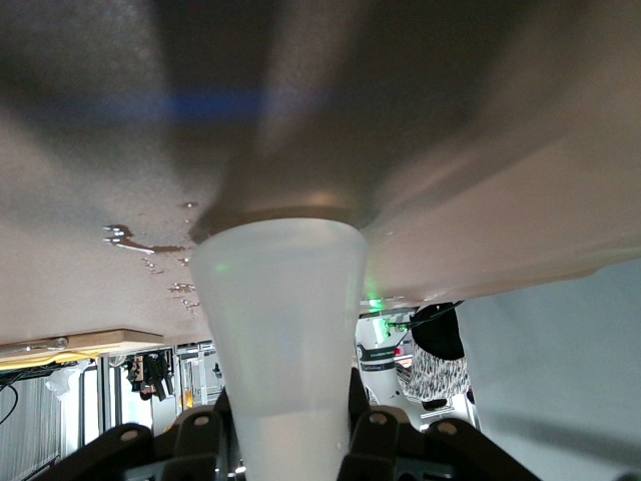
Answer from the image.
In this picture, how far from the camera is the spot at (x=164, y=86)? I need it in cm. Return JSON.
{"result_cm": 6.1}
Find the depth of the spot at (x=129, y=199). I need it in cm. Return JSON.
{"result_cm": 10.2}
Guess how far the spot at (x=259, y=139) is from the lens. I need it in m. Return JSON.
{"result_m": 0.081}
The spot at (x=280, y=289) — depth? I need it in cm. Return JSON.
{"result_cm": 12.0}
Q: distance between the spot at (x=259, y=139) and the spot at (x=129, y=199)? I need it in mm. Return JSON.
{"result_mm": 44}
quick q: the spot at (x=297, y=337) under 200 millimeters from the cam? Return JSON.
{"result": true}
